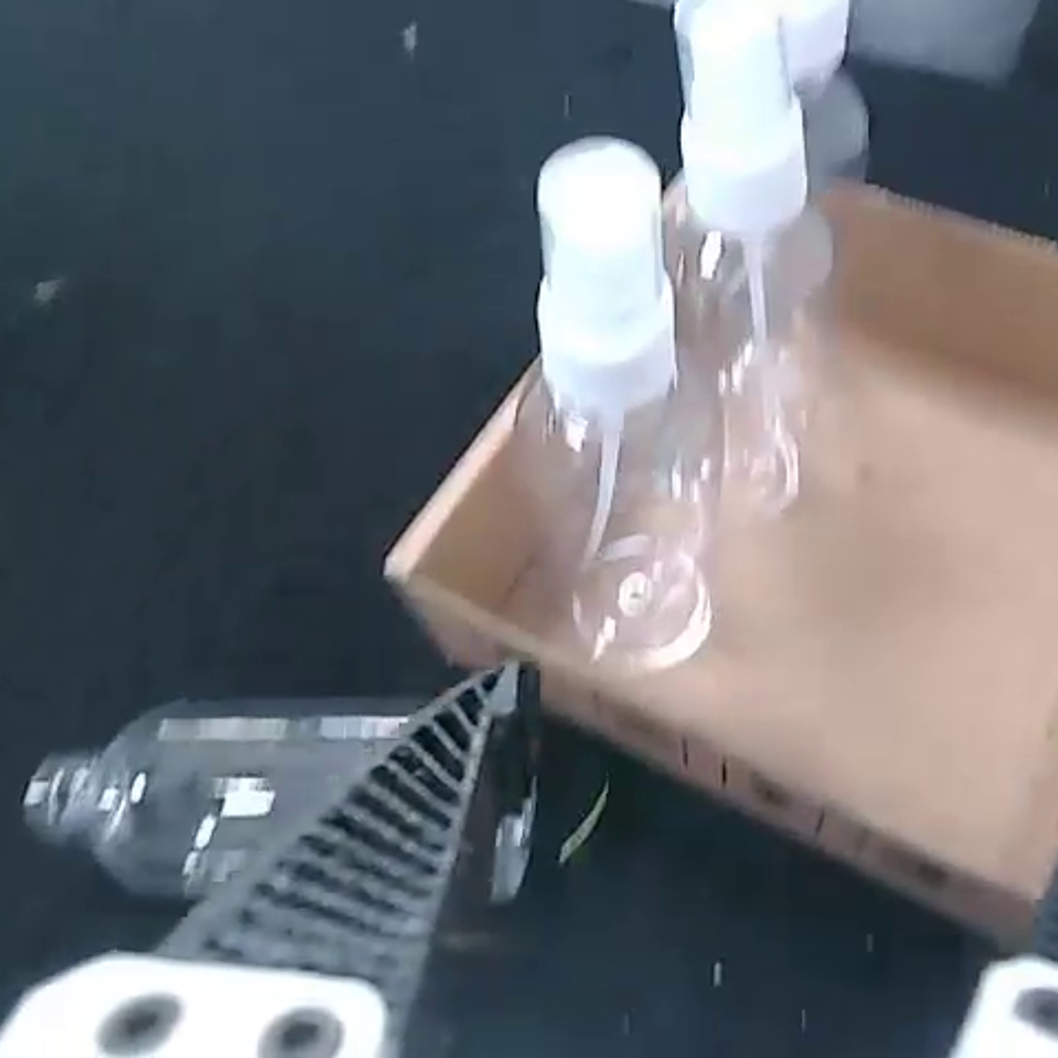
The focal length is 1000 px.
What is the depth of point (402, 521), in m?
0.277
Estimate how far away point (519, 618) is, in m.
0.257
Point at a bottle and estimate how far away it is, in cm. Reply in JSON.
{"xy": [613, 428], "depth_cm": 18.8}
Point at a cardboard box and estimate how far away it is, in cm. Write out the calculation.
Pixel: (990, 563)
Edges: (699, 783), (982, 225)
Span in the image = sqrt((982 - 699)**2 + (783 - 225)**2) = 626 px
True span ~ 15.8 cm
Depth = focal length * true span / span in the image = 1000 * 15.8 / 626 = 25.2 cm
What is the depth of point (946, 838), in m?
0.231
